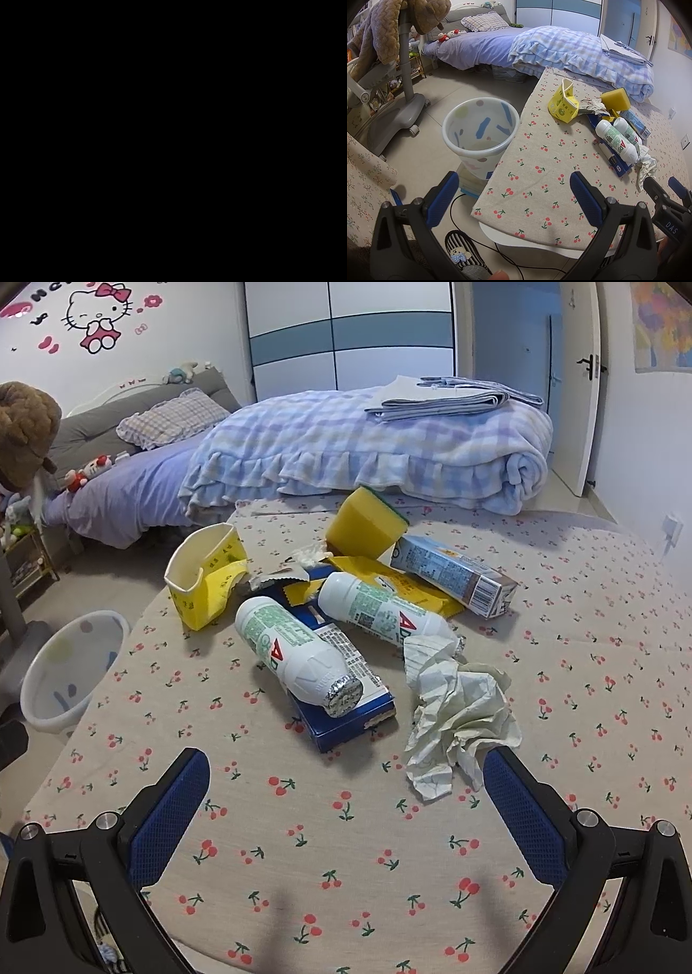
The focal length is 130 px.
Give the depth of the surface at <559, 61> relative to the camera. Report lengths in mm. Digits only. 470
Estimate, in the real 3D scene, the distance from the waste bin @ <480, 133> to the surface at <592, 201>. Report lengths in mm. Digits only. 421
Tell me which of the surface at <592, 201> and the waste bin @ <480, 133> is more distant from the lens. waste bin @ <480, 133>
Say the depth of the surface at <437, 160>. Report lengths in mm. Digits only. 563
How far is the surface at <559, 61> away from the surface at <561, 200>? Report lengths in mm. Digits only. 517
What's the distance to the surface at <507, 127> from the camera position? Report lengths in mm. Digits only. 393
